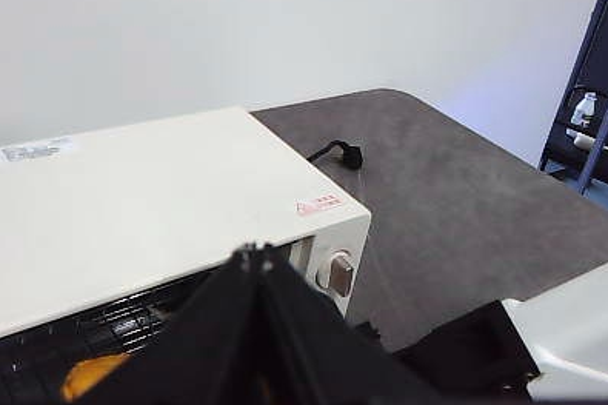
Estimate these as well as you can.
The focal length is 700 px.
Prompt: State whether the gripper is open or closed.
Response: The gripper looks closed, with its finger tips together.

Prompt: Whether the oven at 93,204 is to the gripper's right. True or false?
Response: false

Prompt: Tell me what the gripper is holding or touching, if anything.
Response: The gripper doesn't appear to be holding anything.

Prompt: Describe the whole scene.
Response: A white toaster oven with a knob on its front sits on a dark grey table against a pale wall, with a black plug lying on the table beside it. Dark gripper fingers reach in from the bottom of the view, and an orange-yellow item is partly visible near the oven's wire rack. At the upper right, a dark blue frame stands beyond the table with a bottle on it.

